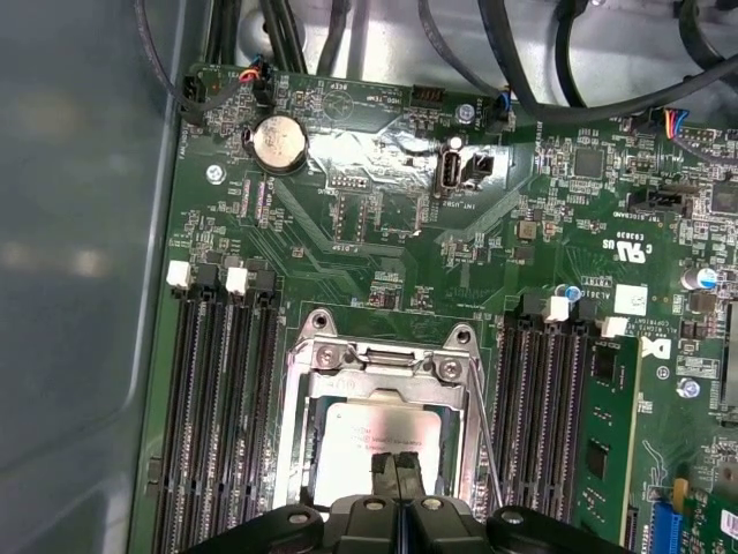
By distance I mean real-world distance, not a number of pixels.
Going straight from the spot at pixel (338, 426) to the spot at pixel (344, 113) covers 0.12 m.
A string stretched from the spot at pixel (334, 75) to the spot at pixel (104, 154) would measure 0.10 m.
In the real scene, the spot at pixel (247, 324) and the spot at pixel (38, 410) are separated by 0.07 m, point to point.
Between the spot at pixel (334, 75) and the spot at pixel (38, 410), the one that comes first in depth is the spot at pixel (38, 410).
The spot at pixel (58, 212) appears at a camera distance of 0.12 m.
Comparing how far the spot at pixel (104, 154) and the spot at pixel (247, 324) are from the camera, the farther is the spot at pixel (247, 324).
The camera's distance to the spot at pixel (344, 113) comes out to 0.18 m.
